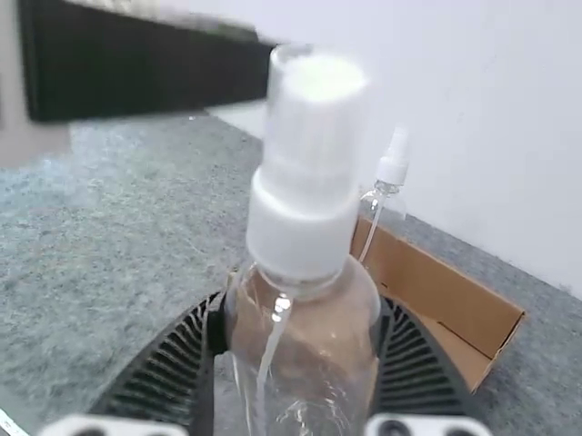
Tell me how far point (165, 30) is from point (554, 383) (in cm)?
36.4

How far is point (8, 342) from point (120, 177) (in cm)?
23.4

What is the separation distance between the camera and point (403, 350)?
0.098 meters

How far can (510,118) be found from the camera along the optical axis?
1.357 ft

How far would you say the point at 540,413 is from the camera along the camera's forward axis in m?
0.290

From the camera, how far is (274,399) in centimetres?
10.8

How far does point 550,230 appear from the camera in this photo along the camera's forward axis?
42.1 centimetres

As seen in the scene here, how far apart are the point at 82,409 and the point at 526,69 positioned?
1.479 ft

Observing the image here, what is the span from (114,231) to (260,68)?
318mm

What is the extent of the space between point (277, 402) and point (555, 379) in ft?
1.007

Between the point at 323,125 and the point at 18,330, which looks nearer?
the point at 323,125

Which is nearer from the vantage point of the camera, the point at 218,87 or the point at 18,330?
the point at 218,87

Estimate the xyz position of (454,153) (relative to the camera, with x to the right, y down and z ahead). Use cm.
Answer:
(17.2, -7.3, 45.8)

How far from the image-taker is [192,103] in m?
0.091

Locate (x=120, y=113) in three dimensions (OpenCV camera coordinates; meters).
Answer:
(-0.036, -0.021, 0.084)

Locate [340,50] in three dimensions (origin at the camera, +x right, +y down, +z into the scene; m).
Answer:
(0.050, -0.208, 0.507)

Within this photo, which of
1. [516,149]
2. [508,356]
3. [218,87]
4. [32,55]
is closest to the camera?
[32,55]

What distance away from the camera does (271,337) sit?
0.339 feet

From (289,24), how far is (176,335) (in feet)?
1.719

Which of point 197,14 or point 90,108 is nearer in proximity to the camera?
point 90,108

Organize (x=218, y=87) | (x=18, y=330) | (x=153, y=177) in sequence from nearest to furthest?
(x=218, y=87) → (x=18, y=330) → (x=153, y=177)

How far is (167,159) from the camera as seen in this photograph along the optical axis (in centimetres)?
51.3

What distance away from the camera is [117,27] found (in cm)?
7.4
